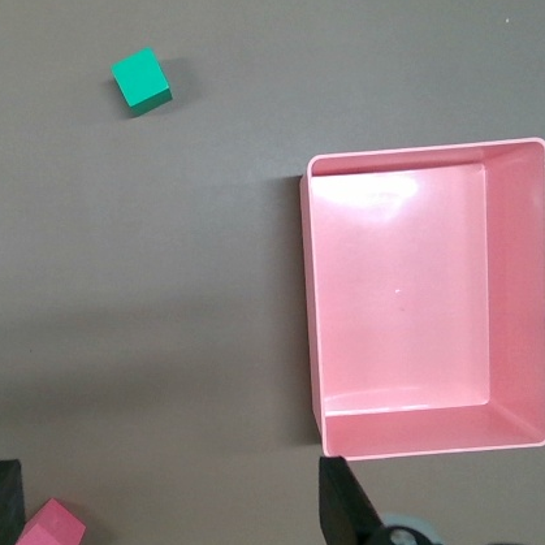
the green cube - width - 5.0 centimeters
